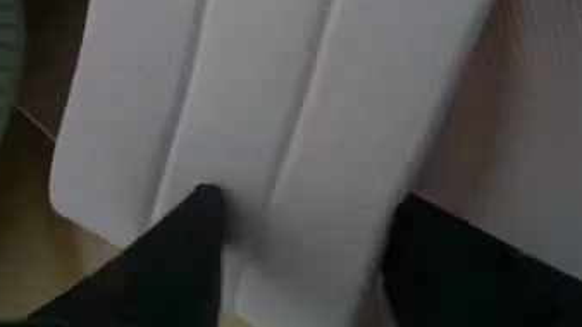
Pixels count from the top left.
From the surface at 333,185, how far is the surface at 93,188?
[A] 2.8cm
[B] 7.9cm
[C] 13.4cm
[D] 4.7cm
D
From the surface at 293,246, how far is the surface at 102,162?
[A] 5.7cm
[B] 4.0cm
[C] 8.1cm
B
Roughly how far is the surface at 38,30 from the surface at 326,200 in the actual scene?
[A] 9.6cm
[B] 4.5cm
A
